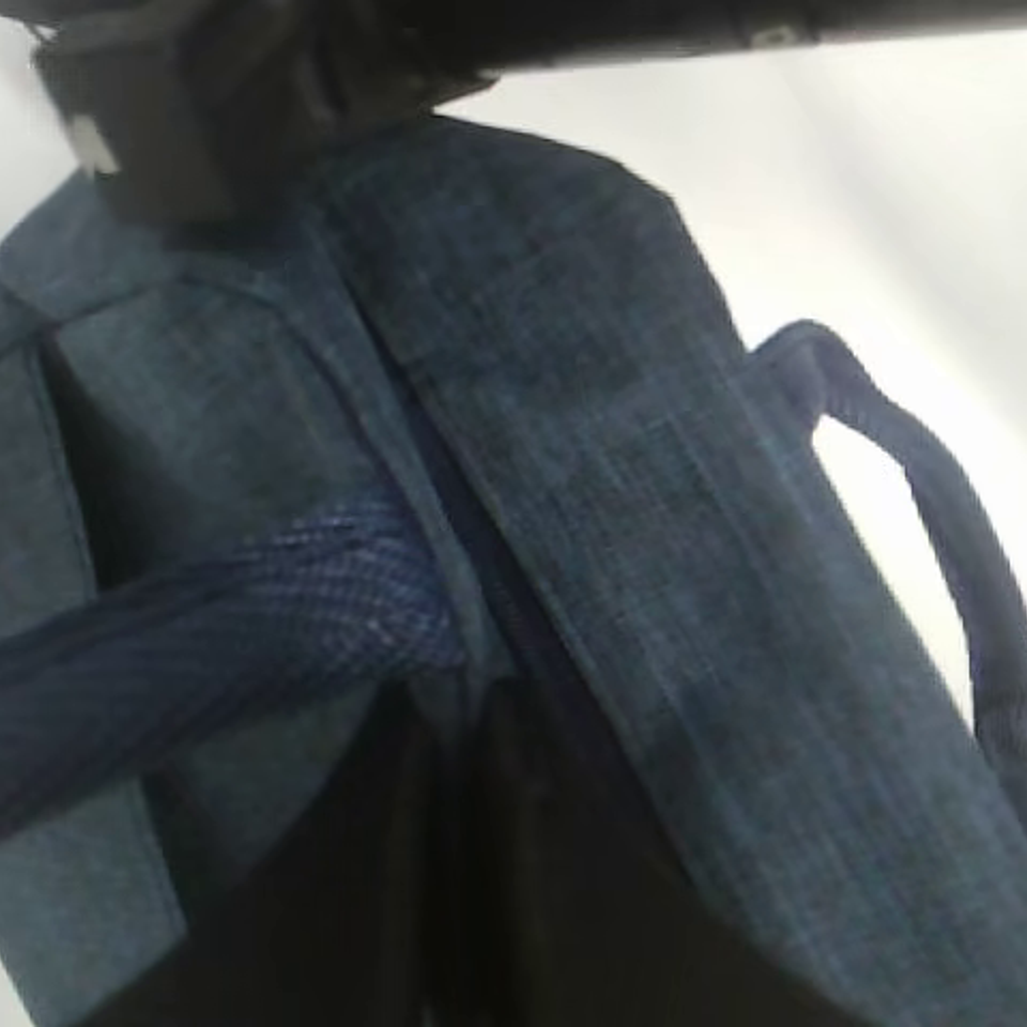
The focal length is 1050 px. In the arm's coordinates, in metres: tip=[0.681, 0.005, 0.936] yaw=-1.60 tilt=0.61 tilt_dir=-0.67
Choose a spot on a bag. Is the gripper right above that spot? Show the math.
Bag: pixel (373, 621)
Where the gripper would land: (201, 663)
Error right in the picture ~ -0.011 m (as if seen from straight overhead; perspective puts the point's pixel right of the landing spot)
Error up in the picture ~ 0.016 m
Picture right, in the arm's axes = (cos(yaw), sin(yaw)) = (cos(-1.60), sin(-1.60)) = (-0.029, -1.000)
Picture up, in the arm's axes = (-sin(yaw), cos(yaw)) = (1.000, -0.029)
Move = error right * picture right + error up * picture up = -0.011 * (-0.029, -1.000) + 0.016 * (1.000, -0.029) = (0.016, 0.011) m
Goal = tip + move = (0.681, 0.005) + (0.016, 0.011) = (0.697, 0.016) m
Length of the move = sqrt(0.016**2 + 0.011**2) = 0.019 m
Lined up (within 0.02 m)? 0.019 < 0.02, so yes
